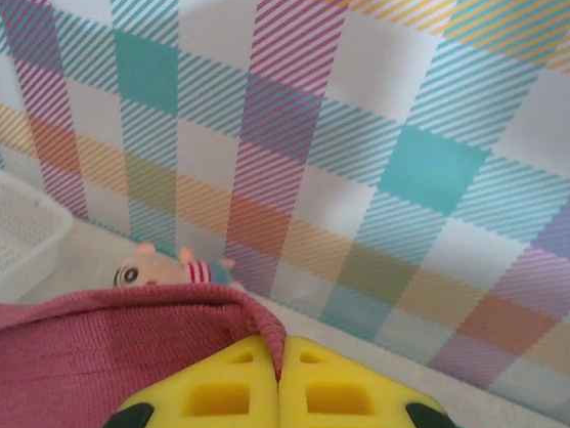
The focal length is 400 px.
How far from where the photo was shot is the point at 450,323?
55.6 centimetres

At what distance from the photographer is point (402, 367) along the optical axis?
0.599 metres

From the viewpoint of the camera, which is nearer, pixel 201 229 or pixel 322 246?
pixel 322 246

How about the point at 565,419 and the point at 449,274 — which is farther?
the point at 565,419

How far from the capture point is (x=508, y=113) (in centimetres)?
37.4

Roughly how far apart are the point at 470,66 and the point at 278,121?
0.657 feet

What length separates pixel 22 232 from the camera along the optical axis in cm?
59.9

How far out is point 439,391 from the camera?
22.89 inches

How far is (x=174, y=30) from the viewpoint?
43.4 cm

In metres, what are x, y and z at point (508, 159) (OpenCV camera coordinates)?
(0.219, -0.054, 0.399)

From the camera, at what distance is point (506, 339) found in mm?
541

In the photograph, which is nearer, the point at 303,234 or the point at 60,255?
the point at 303,234

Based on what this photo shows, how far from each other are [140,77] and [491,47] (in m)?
0.383

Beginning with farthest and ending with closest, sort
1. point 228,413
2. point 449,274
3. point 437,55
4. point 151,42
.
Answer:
point 449,274 → point 151,42 → point 437,55 → point 228,413

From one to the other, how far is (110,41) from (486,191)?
1.514ft

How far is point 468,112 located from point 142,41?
36.1 centimetres

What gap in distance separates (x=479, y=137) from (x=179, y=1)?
0.335 metres

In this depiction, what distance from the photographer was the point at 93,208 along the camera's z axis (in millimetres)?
678

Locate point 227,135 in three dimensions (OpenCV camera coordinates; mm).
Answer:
(-71, -97, 495)

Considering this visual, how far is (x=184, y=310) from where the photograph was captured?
12.8 cm

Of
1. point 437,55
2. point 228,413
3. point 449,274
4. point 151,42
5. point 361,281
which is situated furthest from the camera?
point 361,281

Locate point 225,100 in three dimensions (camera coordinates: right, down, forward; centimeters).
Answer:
(-7.0, -13.2, 46.6)

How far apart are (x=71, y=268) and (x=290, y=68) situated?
0.452 meters
